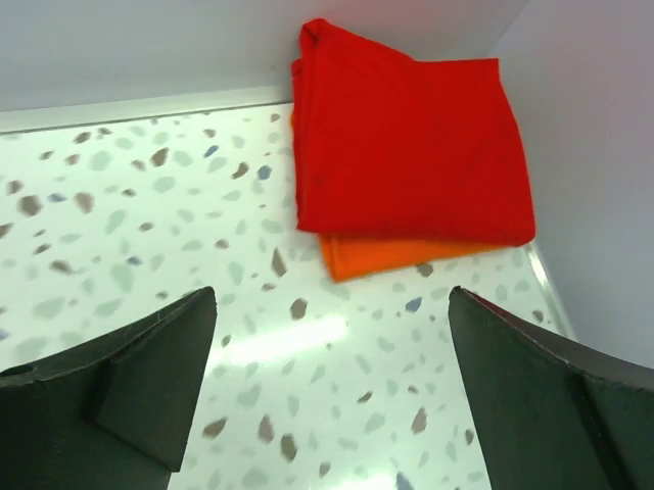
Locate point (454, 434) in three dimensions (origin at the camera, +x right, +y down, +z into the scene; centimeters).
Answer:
(10.6, 16.3, 35.5)

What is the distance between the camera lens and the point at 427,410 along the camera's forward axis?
1.168ft

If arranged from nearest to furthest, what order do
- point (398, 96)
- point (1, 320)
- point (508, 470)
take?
1. point (508, 470)
2. point (1, 320)
3. point (398, 96)

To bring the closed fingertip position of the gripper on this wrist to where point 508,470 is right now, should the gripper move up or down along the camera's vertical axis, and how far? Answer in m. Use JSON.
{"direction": "down", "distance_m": 0.037}

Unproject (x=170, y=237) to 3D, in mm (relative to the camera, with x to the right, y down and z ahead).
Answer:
(-144, -12, 349)

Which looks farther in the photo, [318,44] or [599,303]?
[599,303]

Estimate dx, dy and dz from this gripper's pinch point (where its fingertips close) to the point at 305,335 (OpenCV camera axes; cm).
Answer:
(-2.5, 5.5, 20.2)

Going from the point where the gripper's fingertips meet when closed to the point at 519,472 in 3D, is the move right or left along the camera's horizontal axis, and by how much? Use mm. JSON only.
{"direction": "right", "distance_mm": 45}

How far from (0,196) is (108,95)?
0.416 ft

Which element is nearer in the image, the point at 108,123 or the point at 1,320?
the point at 1,320

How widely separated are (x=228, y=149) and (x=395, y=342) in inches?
9.52

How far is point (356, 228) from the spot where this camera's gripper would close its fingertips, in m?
0.196

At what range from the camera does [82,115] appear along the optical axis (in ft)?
1.192

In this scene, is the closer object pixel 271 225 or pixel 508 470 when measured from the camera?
pixel 508 470

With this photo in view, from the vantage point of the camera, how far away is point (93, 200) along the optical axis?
343mm

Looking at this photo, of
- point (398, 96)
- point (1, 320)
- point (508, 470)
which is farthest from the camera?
point (398, 96)

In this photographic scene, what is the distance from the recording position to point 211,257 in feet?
1.154

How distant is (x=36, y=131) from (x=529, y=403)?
0.426 m

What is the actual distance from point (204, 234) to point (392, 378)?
0.211 metres

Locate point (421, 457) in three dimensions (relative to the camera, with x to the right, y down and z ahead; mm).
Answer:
(74, 177, 343)

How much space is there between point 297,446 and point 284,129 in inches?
11.63

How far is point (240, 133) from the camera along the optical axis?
395 millimetres

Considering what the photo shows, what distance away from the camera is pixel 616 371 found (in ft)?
0.242

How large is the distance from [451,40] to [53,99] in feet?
1.349

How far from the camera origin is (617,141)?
1.199 feet

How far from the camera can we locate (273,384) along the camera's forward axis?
0.333 m

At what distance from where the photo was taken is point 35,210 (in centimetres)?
33.0
